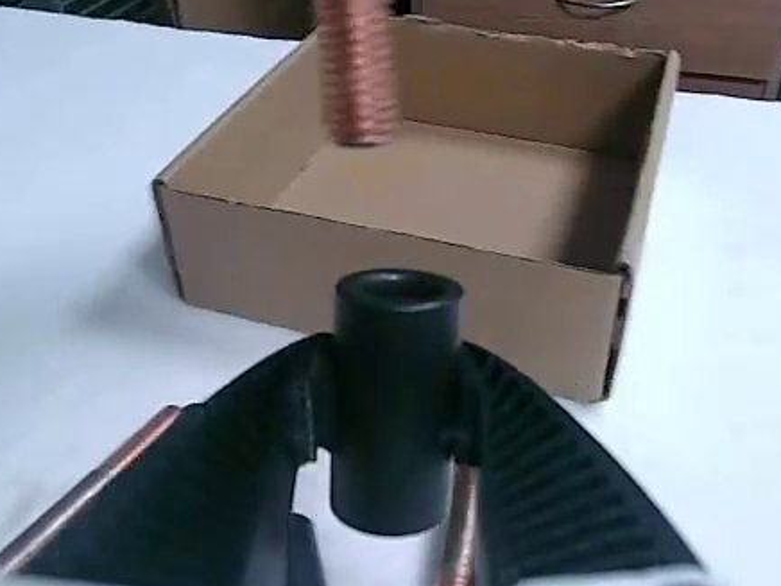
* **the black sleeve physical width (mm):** 18
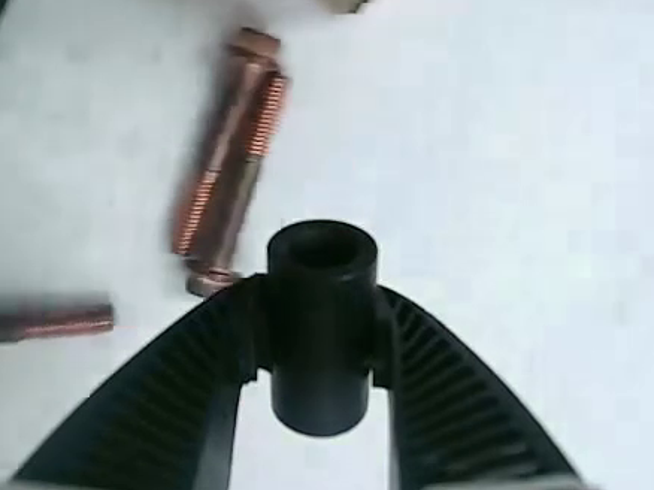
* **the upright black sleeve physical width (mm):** 24
